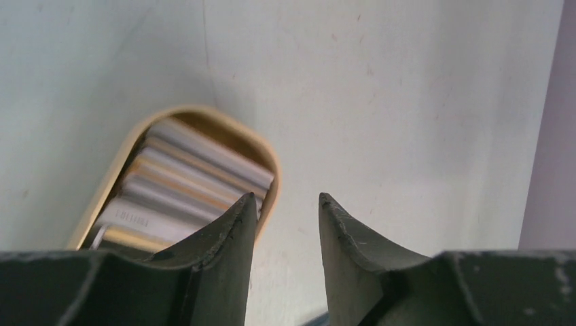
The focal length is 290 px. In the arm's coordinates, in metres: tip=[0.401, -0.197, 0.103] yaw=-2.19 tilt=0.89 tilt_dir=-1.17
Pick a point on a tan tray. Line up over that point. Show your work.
Tan tray: at (200, 117)
Spot straight below the gripper: (243, 180)
Offset right in the picture ≈ -0.027 m
Offset up in the picture ≈ 0.041 m
Picture right, in the arm's axes = (cos(yaw), sin(yaw)) = (cos(-2.19), sin(-2.19)) = (-0.580, -0.814)
Picture up, in the arm's axes = (-sin(yaw), cos(yaw)) = (0.814, -0.580)
Move = offset right * picture right + offset up * picture up = -0.027 * (-0.580, -0.814) + 0.041 * (0.814, -0.580) = (0.049, -0.002) m
Target = tip + move = (0.401, -0.197) + (0.049, -0.002) = (0.450, -0.199) m
Length of the move = sqrt(0.049^2 + (-0.002)^2) = 0.049 m
Lined up already (within 0.02 m)? 0.049 >= 0.02, so no
